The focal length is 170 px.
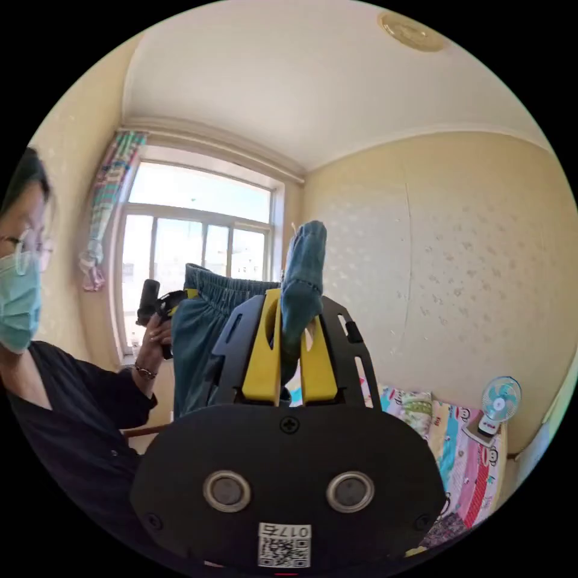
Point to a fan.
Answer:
(500,403)

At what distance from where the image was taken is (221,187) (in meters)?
1.766

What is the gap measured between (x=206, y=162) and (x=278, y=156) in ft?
3.010

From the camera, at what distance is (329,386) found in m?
0.061

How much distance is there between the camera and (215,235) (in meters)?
1.750

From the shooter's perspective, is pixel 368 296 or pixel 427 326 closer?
pixel 427 326

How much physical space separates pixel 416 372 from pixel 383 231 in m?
1.333

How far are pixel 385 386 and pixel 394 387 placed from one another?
0.306 feet

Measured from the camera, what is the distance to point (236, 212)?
1.918 meters

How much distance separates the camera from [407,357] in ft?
4.026

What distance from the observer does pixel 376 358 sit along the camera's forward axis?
145.4 cm

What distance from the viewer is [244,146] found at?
1504mm

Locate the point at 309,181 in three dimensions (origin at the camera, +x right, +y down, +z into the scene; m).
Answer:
(0.322, -1.593, 2.050)

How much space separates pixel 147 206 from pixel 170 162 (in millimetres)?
603

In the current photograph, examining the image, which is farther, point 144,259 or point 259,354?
point 144,259

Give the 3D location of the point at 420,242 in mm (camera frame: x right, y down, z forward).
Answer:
(1133, -442, 1126)

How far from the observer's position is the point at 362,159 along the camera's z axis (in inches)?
56.73

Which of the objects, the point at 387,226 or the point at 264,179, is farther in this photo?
the point at 264,179

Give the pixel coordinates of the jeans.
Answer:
(205,325)
